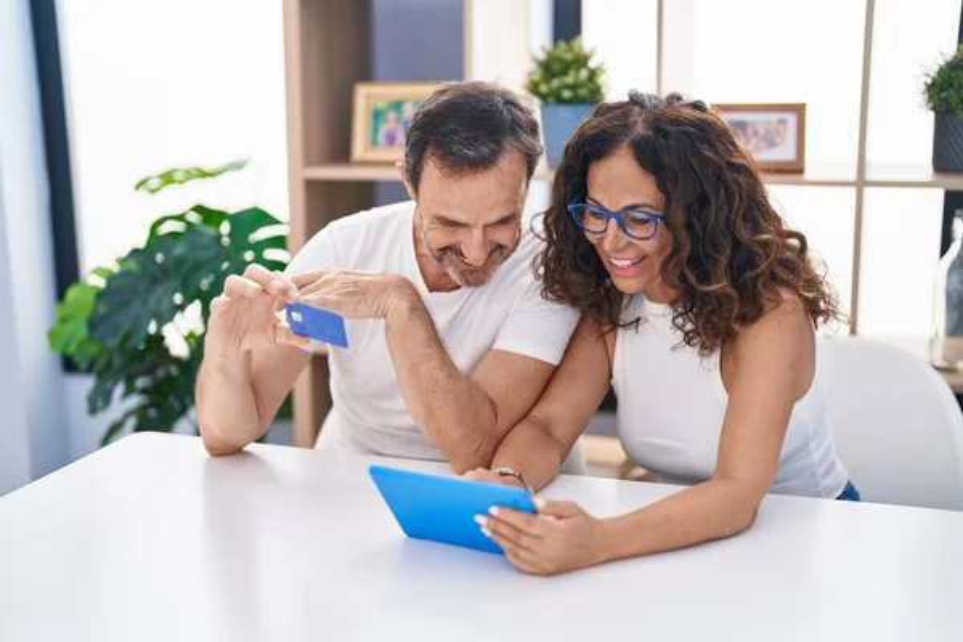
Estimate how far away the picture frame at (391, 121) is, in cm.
275.4
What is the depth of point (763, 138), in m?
2.455
